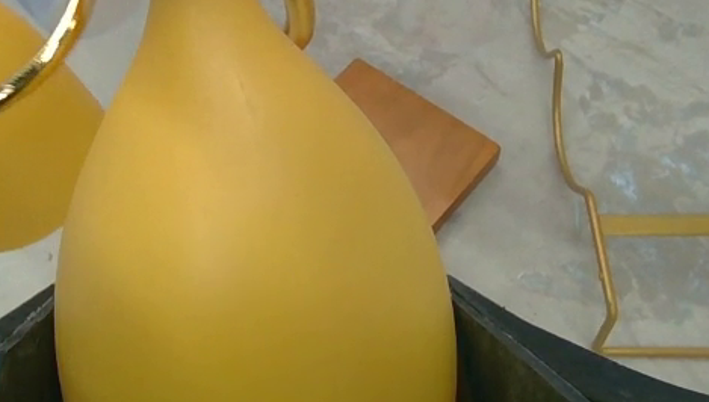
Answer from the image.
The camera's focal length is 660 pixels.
### How big is the depth gap between the surface at (507, 179) and the surface at (53, 49)? Measure in inches. Digits only.
13.4

### Judging from the image, how far is the surface at (507, 179) from the surface at (88, 275)? Measure in inches. Digits only.
14.8

### Depth estimate for the surface at (445, 298), please. Measure in inches. Digits only.
4.3

### How far back from the lens is the surface at (37, 121)? Measure in inches. Digits only.
8.4

### Which lies at the greater depth: the surface at (88, 275) or the surface at (387, 46)?
surface at (387, 46)

### How far does the surface at (197, 130) lie from the point of view of this shot? Measure in inches. Digits only.
3.3

